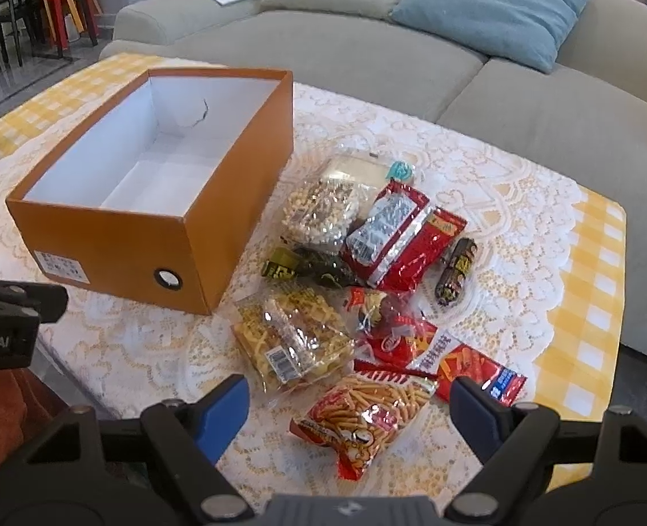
Check if point (535, 464) is closer to camera than point (258, 85). Reply YES or NO.
YES.
Quick one: depth of point (582, 45)? Answer in mm.
910 mm.
Farther one, point (296, 445) or point (96, 41)?
Point (96, 41).
Let me know the depth of point (493, 474). Answer in mm.
62 mm.
